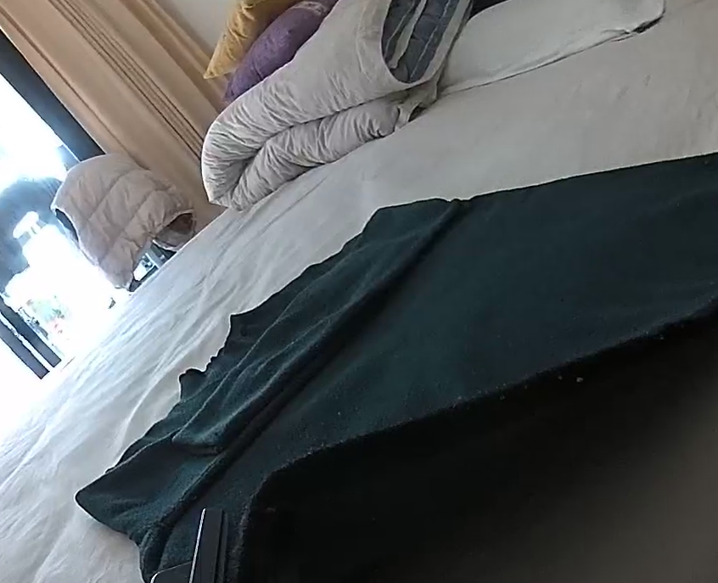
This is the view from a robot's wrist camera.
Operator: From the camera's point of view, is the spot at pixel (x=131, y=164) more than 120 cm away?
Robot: yes
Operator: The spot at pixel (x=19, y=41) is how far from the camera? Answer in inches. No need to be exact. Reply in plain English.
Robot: The spot at pixel (x=19, y=41) appears at a camera distance of 82 in.
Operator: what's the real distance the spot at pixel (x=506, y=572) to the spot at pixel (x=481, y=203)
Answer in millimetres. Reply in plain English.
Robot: Going straight from the spot at pixel (x=506, y=572) to the spot at pixel (x=481, y=203) covers 410 mm.
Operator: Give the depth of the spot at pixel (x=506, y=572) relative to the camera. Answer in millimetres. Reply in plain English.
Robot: Relative to the camera, the spot at pixel (x=506, y=572) sits at a depth of 194 mm.
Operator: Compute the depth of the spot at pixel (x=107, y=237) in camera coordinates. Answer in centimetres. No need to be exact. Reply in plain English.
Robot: From the viewpoint of this photo, the spot at pixel (x=107, y=237) is 217 cm away.
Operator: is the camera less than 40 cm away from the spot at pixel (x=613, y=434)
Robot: yes
